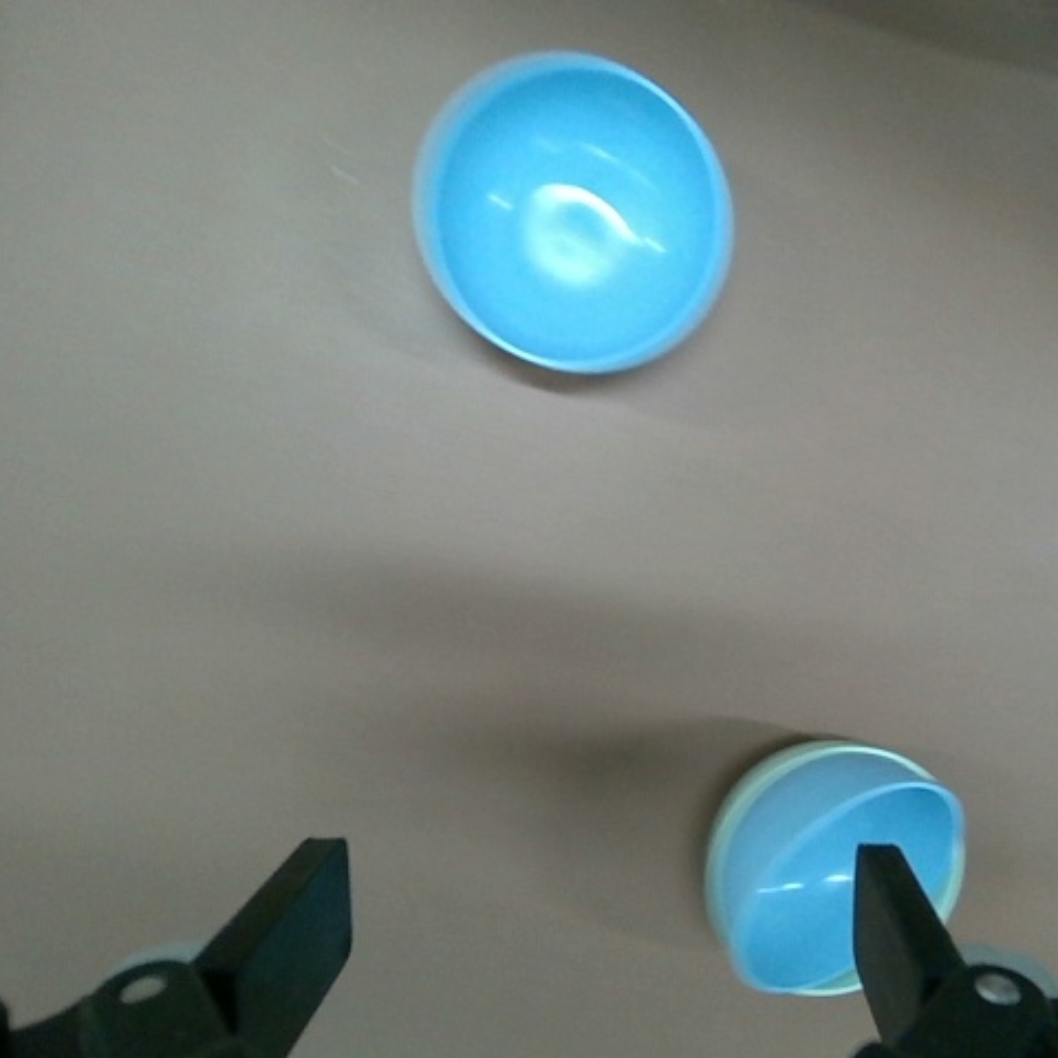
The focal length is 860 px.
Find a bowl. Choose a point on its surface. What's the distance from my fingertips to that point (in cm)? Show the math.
Where the fingertips would meet: at (605, 861), depth: about 16.4 cm
Bowl: at (571, 197), depth: about 41.5 cm
Forward = object depth - fingertip depth = 41.5 - 16.4 = 25.1 cm
Right of the fingertips: about -3.2 cm
Down from the fingertips: about -22.9 cm
Straight-line distance = sqrt(forward^2 + right^2 + down^2) = sqrt(25.1^2 + (-3.2)^2 + (-22.9)^2) = 34.1 cm
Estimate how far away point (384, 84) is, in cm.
40.1
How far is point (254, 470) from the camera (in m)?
0.410
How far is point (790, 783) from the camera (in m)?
0.412
